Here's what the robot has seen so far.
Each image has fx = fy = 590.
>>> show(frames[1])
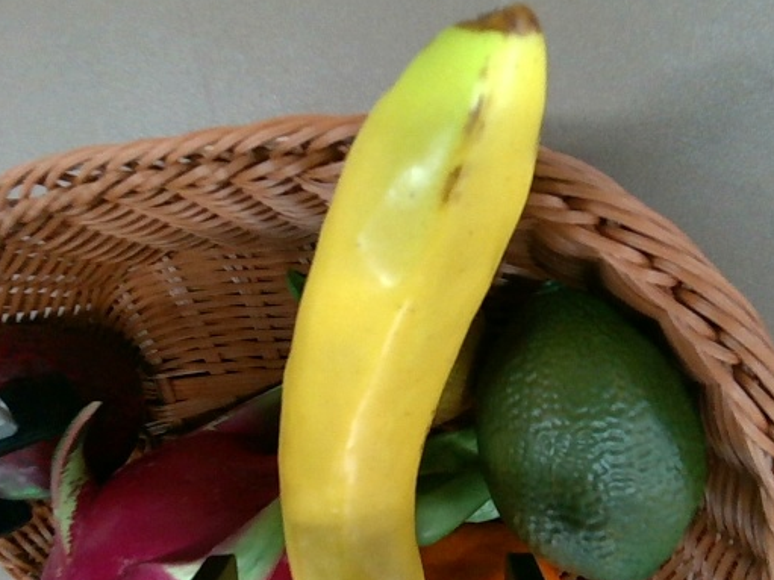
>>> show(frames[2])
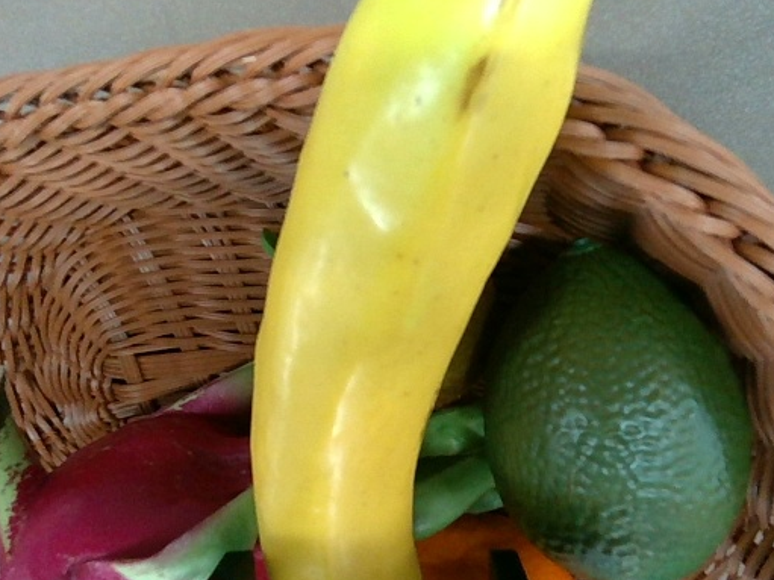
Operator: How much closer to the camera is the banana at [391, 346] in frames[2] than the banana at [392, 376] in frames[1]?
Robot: 3.0 cm
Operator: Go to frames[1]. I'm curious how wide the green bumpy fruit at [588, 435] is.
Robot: about 6.9 cm
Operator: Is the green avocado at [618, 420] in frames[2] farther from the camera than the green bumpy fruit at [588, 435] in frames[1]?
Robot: nope
